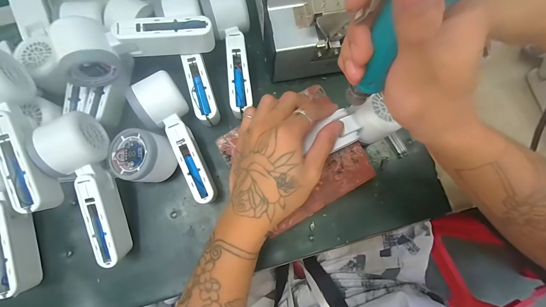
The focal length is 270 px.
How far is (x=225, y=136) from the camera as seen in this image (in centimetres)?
31.2

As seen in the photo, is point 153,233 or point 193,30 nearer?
point 193,30

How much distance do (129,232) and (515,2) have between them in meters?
0.48

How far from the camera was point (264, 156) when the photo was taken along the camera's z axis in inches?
9.58

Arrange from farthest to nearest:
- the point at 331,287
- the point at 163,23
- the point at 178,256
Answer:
the point at 331,287 → the point at 178,256 → the point at 163,23

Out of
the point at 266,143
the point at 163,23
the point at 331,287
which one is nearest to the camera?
the point at 266,143

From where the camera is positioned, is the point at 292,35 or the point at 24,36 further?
the point at 24,36

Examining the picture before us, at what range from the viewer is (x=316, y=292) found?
1.483 feet

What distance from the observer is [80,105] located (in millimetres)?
313

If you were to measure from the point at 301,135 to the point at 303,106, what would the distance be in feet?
0.10

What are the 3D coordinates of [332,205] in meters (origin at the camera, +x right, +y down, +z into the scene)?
(0.074, 0.065, 0.337)

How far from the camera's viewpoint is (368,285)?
45.7 centimetres

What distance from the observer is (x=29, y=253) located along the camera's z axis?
11.71 inches

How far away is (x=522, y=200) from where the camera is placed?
0.23 m

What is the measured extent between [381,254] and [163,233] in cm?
36.2

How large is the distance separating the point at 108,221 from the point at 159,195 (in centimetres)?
6.6

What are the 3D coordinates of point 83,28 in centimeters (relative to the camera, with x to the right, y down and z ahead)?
(-20.6, -13.5, 29.1)

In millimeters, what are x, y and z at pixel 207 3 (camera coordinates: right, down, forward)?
(-79, -181, 327)

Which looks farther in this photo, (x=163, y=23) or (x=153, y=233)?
(x=153, y=233)

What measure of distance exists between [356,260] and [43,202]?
1.502 ft

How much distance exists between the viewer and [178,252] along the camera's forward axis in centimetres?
32.6

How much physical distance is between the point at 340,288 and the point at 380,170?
0.785ft

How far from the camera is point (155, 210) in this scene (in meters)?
0.33
